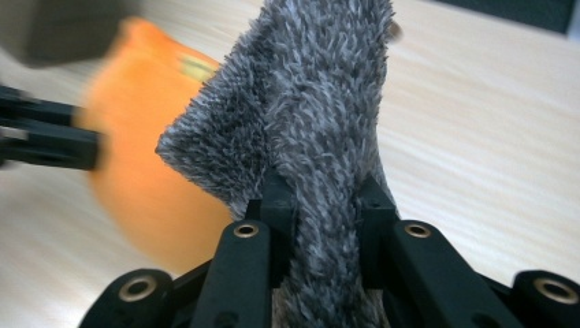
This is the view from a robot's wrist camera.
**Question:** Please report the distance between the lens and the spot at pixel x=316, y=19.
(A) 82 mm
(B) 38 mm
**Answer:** A

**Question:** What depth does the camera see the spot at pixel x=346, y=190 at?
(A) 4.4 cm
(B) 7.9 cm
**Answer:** B

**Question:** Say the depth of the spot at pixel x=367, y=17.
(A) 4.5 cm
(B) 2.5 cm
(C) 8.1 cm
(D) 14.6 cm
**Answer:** C

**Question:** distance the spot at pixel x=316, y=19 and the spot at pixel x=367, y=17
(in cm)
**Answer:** 1.4 cm

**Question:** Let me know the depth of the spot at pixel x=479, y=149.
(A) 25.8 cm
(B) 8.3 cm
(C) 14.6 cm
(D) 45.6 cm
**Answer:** A

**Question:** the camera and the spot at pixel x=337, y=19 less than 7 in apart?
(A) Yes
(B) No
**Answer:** A

